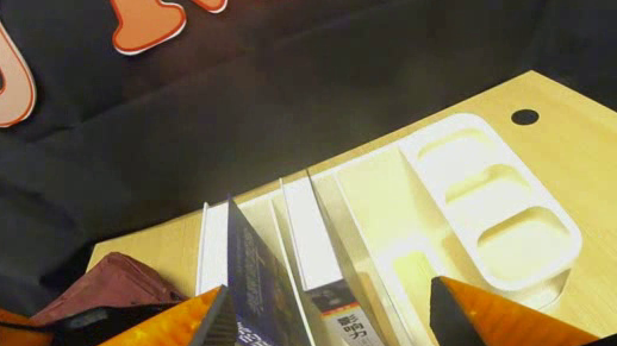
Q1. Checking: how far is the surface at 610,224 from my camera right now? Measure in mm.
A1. 412 millimeters

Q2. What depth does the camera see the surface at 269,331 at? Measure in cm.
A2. 30.8 centimeters

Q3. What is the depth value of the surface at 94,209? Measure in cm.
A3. 67.9 centimeters

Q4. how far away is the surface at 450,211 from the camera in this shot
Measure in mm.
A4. 363 millimeters

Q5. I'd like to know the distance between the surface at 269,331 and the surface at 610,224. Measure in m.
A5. 0.466 meters

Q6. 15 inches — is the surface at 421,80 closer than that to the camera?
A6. no

